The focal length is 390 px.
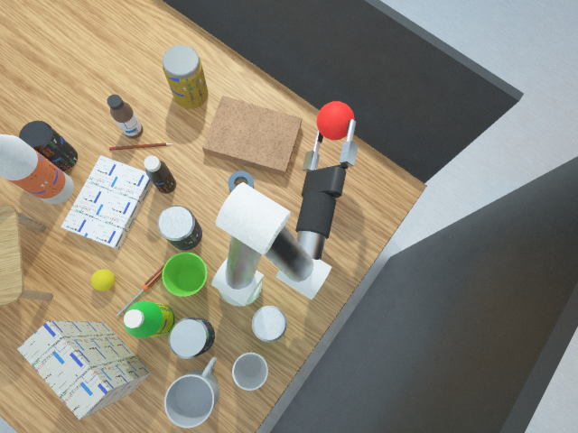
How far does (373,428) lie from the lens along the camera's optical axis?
2.079 ft

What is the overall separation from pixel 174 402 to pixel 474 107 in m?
0.837

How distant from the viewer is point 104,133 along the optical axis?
0.937 m

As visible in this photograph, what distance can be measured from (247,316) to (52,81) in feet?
2.457

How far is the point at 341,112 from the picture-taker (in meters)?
0.757

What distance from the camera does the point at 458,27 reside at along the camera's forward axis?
6.185 feet

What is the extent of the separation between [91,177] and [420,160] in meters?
0.812

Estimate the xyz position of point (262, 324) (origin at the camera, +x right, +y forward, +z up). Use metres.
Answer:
(-0.049, 0.725, -0.200)

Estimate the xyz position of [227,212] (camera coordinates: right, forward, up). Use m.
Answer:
(-0.080, 0.505, 0.005)

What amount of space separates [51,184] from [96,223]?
0.116 m

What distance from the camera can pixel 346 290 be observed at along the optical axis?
87.4cm

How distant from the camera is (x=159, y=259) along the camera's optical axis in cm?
86.6

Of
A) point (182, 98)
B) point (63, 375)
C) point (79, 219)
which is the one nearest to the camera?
point (63, 375)

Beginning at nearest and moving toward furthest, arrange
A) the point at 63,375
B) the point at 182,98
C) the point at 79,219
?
the point at 63,375 < the point at 79,219 < the point at 182,98

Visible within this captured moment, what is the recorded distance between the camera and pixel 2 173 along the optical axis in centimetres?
70.6

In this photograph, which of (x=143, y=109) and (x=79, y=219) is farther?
(x=143, y=109)

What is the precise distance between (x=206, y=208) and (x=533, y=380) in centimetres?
69.7

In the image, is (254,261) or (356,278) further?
(356,278)

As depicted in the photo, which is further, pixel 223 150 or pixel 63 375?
pixel 223 150

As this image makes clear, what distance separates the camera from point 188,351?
2.348 feet

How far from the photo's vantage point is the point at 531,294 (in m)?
0.484

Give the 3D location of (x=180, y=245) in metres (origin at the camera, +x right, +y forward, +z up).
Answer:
(-0.229, 0.821, -0.062)

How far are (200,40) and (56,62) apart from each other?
36.1 cm
